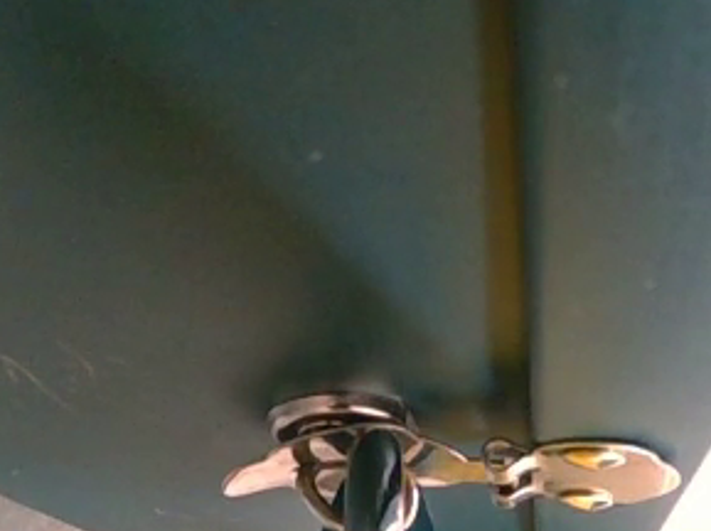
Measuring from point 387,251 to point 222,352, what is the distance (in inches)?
0.83

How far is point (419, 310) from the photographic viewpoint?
6.7cm

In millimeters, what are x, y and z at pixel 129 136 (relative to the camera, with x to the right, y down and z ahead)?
(-12, -7, 53)

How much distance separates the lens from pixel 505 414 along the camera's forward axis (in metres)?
0.080

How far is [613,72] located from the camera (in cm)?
4.4

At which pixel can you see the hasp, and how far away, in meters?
(345, 426), 0.082 meters

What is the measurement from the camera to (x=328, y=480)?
86mm

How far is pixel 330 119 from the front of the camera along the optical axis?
5.0 cm

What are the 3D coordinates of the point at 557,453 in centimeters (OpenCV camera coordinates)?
(1.7, 1.6, 8.3)

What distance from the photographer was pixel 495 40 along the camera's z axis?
4.4cm

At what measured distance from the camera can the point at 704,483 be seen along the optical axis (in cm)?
60.7

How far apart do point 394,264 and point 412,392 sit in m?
0.020

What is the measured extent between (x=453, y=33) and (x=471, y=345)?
32 mm

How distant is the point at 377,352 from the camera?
2.87 inches
